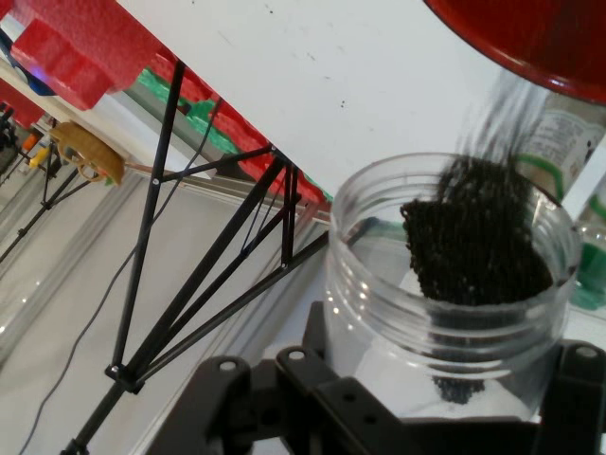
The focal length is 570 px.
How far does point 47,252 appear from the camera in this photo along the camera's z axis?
9.380 feet

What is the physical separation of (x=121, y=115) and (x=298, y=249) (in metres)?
0.52

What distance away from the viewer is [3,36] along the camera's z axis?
126.3 centimetres

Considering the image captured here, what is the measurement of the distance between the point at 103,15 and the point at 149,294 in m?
1.19

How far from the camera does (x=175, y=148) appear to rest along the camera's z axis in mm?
1284

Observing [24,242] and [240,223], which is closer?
[240,223]

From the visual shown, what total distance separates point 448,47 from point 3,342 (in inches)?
107.61

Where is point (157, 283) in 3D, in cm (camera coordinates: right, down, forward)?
(-45.2, 17.3, 178.4)

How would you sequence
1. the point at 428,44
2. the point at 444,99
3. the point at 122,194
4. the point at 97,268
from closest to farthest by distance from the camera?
the point at 428,44 → the point at 444,99 → the point at 97,268 → the point at 122,194

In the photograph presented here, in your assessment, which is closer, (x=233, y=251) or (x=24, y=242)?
(x=233, y=251)

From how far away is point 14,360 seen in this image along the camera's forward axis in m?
2.44

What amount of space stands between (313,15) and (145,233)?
1.710 feet

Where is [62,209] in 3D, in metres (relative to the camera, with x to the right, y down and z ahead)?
(-1.324, -0.106, 3.169)

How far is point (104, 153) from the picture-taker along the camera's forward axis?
1.89m

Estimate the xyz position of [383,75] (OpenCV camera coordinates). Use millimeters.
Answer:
(61, -117, 438)

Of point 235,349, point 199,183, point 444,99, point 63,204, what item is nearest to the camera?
point 444,99

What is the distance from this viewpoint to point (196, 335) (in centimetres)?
83.9

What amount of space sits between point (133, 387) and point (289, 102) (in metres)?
0.50

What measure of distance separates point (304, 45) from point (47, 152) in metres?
3.50

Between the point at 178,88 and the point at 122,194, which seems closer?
the point at 178,88

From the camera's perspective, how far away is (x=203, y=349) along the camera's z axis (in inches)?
48.23

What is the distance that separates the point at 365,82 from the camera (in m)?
0.47

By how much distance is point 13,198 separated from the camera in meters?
3.87
